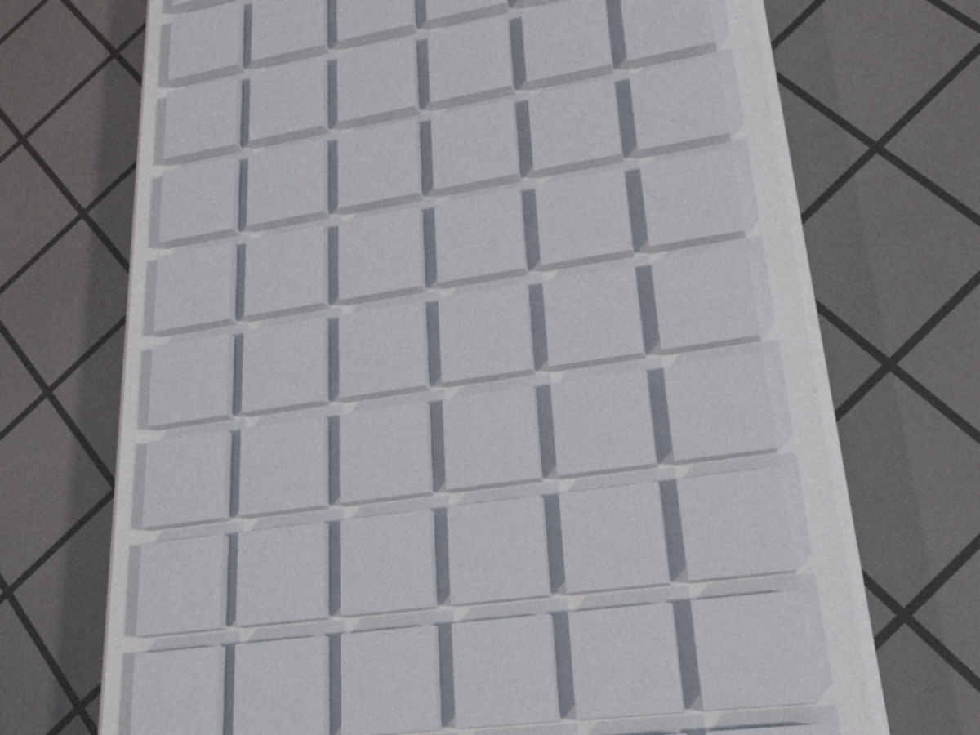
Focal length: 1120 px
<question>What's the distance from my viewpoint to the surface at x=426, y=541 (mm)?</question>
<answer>185 mm</answer>
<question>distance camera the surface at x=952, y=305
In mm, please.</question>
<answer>191 mm</answer>
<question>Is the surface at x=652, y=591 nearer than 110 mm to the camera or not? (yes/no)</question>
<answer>No</answer>
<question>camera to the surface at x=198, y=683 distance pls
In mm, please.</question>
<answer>187 mm</answer>
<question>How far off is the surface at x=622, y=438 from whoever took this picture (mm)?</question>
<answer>181 mm</answer>
